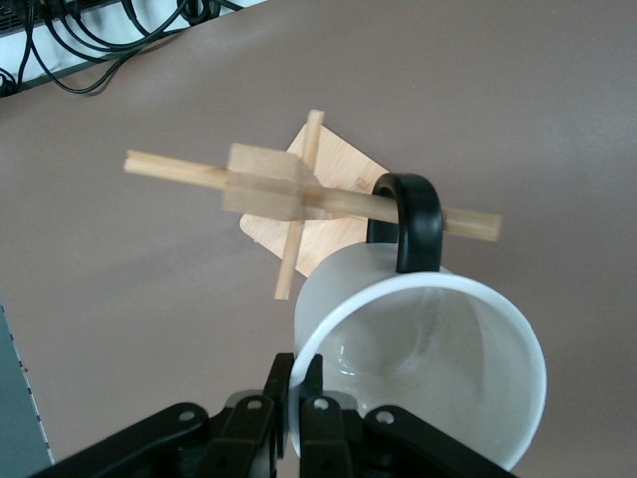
1. Find the distance between the cup at [423, 369] and the camera.
0.211 meters
2. Depth estimate for the surface at [169, 451], please.
0.102 meters
3. distance from camera to the surface at [614, 306]?
0.455 meters
4. Need depth of the surface at [426, 167] from the camera.
0.464 meters
5. Report the point-to-point distance between the surface at [310, 393] and the cup at [423, 369].
0.103 meters
6. depth from camera for the surface at [257, 139]
0.479 meters
7. From the camera's point of view, is the surface at [15, 385] more than 0.3 meters away?
yes
8. Depth of the surface at [310, 393] from the viewer?
0.130 meters
